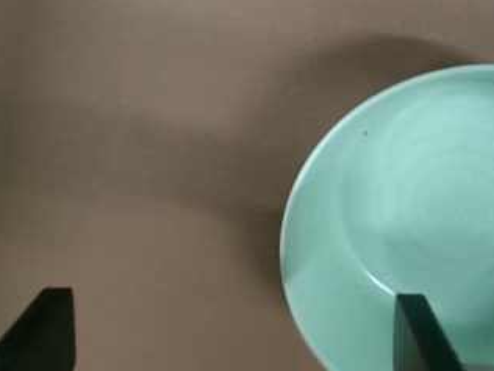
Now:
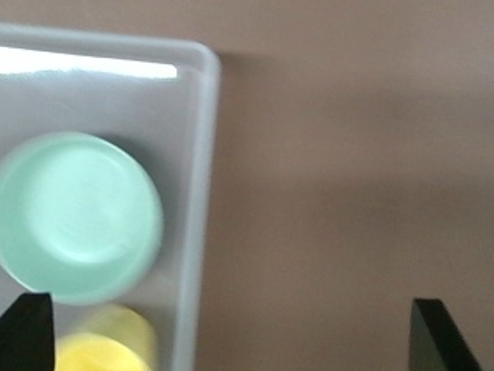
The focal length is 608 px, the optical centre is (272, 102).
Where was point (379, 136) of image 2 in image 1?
out of view
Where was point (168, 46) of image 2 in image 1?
out of view
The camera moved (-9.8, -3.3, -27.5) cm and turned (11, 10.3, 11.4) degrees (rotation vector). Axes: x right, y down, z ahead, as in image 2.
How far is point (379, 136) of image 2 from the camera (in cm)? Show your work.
Match in image 1: out of view, so can't triangulate
Depth: about 48.9 cm
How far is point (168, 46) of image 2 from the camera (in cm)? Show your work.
Match in image 1: out of view, so can't triangulate
Depth: about 38.2 cm
